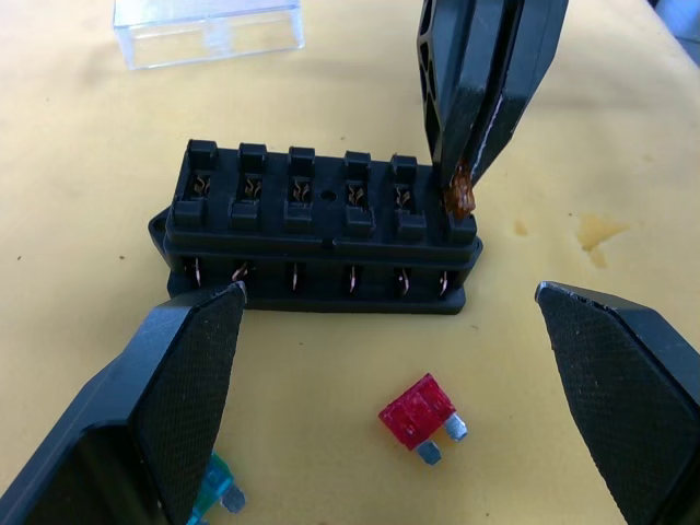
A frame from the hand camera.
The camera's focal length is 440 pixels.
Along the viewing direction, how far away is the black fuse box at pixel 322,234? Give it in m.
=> It's roughly 0.132 m from the lens.
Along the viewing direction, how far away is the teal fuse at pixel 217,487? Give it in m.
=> It's roughly 0.107 m from the lens.
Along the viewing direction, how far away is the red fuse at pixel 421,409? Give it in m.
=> It's roughly 0.122 m from the lens.
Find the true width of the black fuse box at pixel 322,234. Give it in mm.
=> I'd estimate 53 mm.
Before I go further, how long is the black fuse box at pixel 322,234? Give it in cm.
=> 11.1 cm or so.
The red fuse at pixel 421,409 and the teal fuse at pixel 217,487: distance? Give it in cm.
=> Best guess: 5.7 cm.
